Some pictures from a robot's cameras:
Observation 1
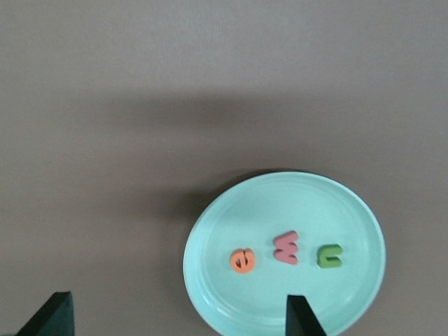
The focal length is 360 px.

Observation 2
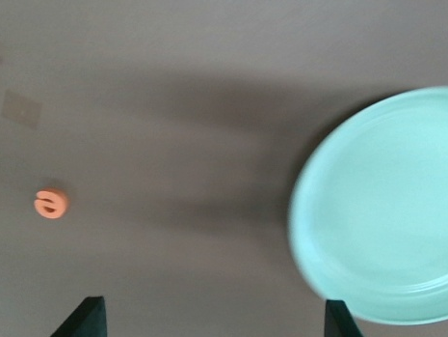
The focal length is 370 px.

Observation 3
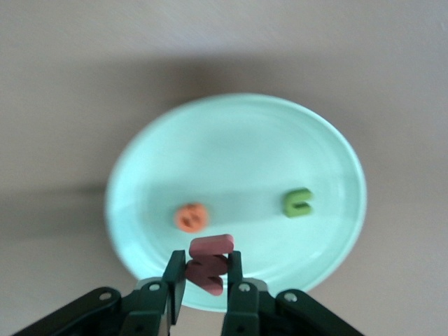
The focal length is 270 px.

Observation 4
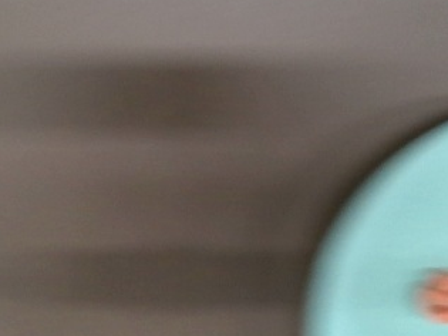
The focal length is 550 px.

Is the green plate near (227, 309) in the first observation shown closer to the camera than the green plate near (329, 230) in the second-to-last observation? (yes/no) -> no
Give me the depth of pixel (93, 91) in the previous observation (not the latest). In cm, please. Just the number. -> 18.9
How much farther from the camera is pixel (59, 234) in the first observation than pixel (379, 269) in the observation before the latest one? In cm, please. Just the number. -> 9.7
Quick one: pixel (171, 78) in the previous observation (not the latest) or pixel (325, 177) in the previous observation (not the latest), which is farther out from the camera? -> pixel (325, 177) in the previous observation (not the latest)
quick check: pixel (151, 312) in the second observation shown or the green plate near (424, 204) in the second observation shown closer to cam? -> green plate near (424, 204) in the second observation shown
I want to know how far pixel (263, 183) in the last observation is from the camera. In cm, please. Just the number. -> 25.3
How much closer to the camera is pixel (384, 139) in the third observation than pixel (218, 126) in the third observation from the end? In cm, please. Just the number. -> 7.7
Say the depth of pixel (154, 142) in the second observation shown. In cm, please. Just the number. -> 30.3
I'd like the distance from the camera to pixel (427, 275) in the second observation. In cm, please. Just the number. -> 30.7
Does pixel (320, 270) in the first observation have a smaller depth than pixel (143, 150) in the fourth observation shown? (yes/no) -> no
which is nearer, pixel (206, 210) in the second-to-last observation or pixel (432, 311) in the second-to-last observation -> pixel (206, 210) in the second-to-last observation
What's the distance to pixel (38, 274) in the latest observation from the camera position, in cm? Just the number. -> 26.2
